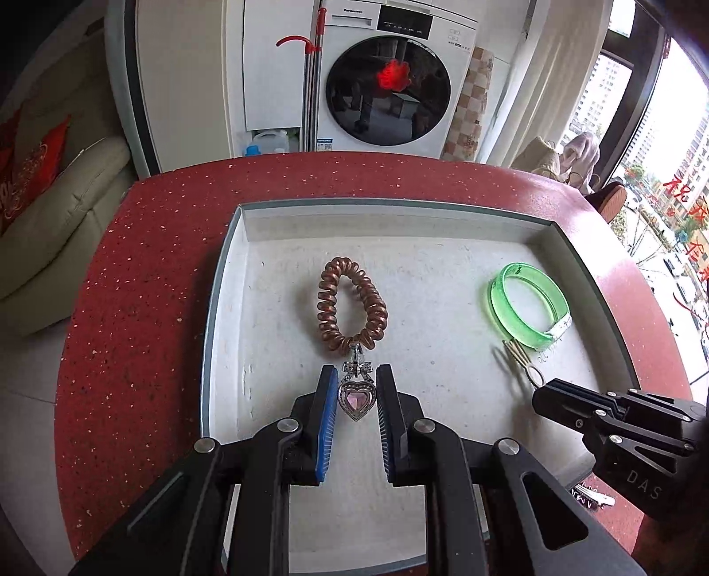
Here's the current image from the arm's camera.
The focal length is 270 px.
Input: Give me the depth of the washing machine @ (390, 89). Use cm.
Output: 80.2
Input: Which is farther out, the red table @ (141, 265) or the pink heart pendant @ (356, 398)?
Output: red table
